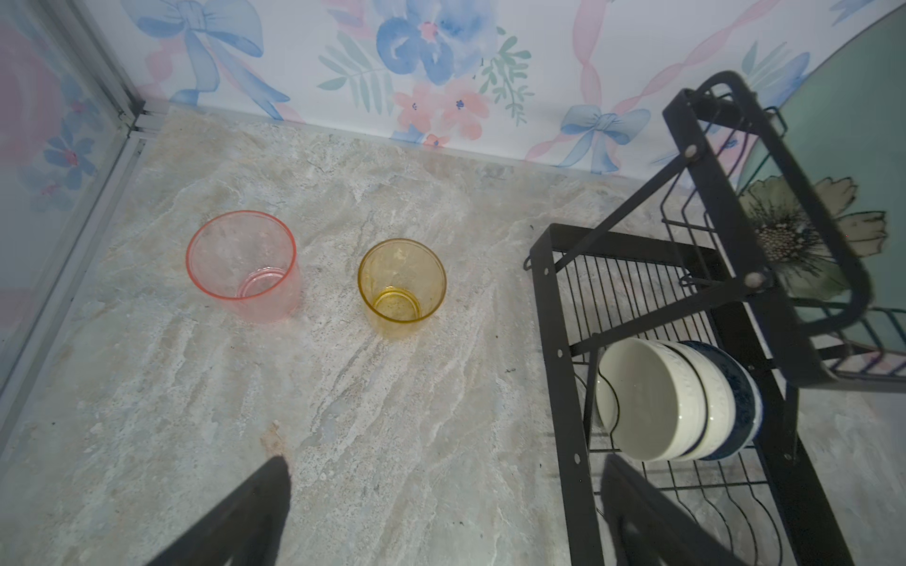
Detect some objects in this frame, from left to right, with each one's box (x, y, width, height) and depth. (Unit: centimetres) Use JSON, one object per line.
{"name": "white bowl", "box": [599, 338, 107, 123], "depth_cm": 29.9}
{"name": "white bowl", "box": [661, 341, 75, 120], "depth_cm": 28.5}
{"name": "dark blue bowl", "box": [681, 341, 82, 120], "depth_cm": 29.9}

